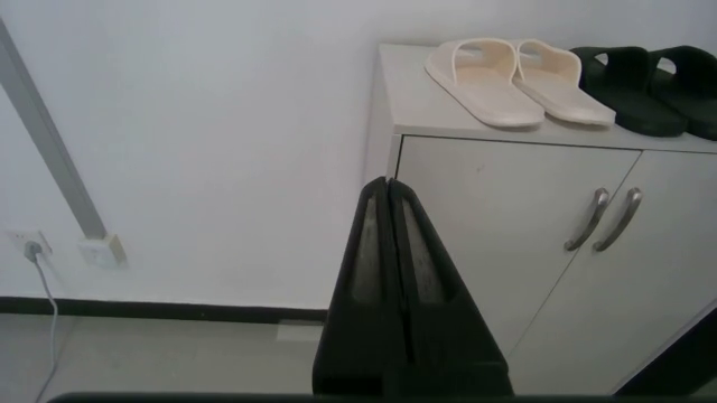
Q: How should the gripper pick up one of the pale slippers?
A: Gently, by its top strap
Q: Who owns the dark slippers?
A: Can't tell from the photo
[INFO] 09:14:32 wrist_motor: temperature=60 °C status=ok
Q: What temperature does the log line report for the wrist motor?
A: The log reports a wrist motor temperature of 60 °C.
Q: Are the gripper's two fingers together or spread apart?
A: Together
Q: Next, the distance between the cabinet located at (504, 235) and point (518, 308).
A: about 14.9 cm
